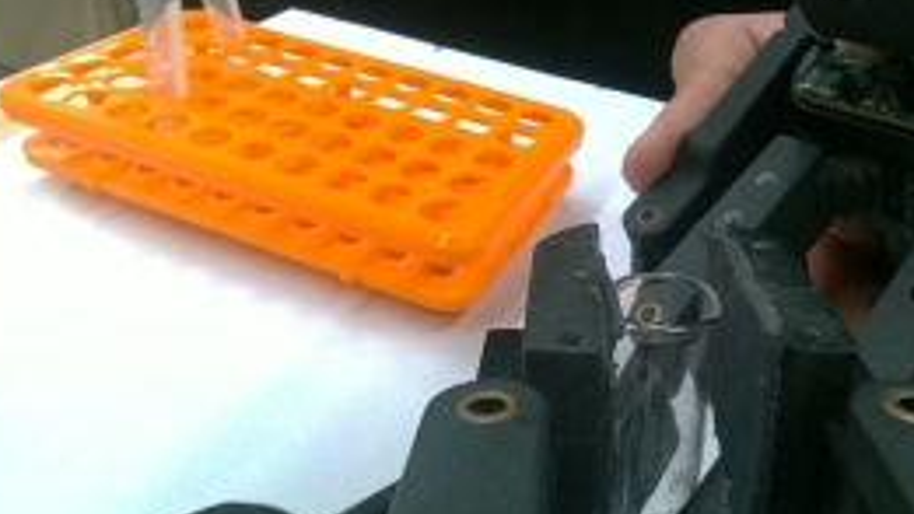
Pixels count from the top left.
What length does the orange rack have?
Estimated 247 mm.

